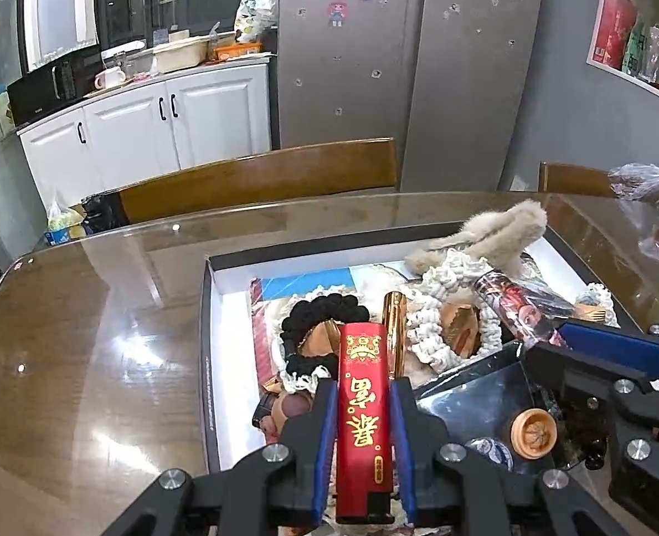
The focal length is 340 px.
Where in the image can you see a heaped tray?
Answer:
[209, 371]
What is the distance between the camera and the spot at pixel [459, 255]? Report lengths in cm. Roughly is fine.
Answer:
roughly 17 cm
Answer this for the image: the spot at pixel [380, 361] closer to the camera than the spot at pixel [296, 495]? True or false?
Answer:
false
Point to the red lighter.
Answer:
[364, 404]
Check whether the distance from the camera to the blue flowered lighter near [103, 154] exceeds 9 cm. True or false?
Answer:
I can't see the blue flowered lighter here.
